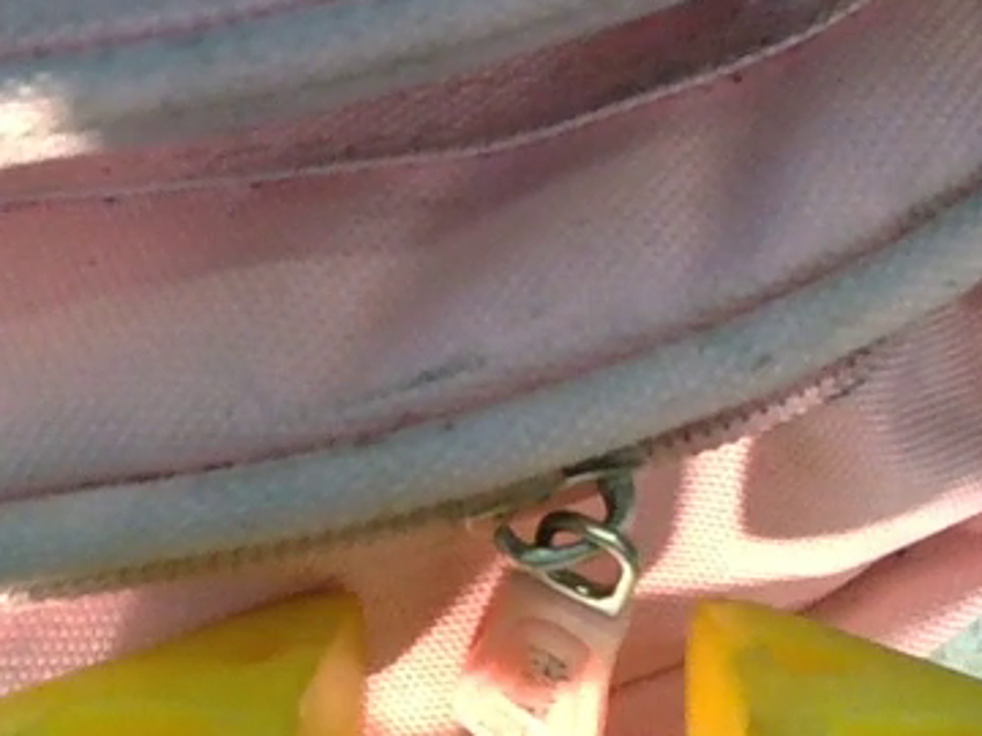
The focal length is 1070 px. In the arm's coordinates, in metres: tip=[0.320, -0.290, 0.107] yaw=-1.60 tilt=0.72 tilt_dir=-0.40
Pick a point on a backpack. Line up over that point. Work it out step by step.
Backpack: pixel (410, 110)
Where the gripper would land: (524, 655)
Offset right in the picture ≈ -0.016 m
Offset up in the picture ≈ 0.041 m
Picture right, in the arm's axes = (cos(yaw), sin(yaw)) = (cos(-1.60), sin(-1.60)) = (-0.029, -1.000)
Picture up, in the arm's axes = (-sin(yaw), cos(yaw)) = (1.000, -0.029)
Move = offset right × picture right + offset up × picture up = -0.016 × (-0.029, -1.000) + 0.041 × (1.000, -0.029) = (0.041, 0.015) m
Goal = tip + move = (0.320, -0.290) + (0.041, 0.015) = (0.361, -0.275) m
Length of the move = √(0.041² + 0.015²) = 0.044 m
Already lined up (within 0.02 m)? 0.044 ≥ 0.02, so no
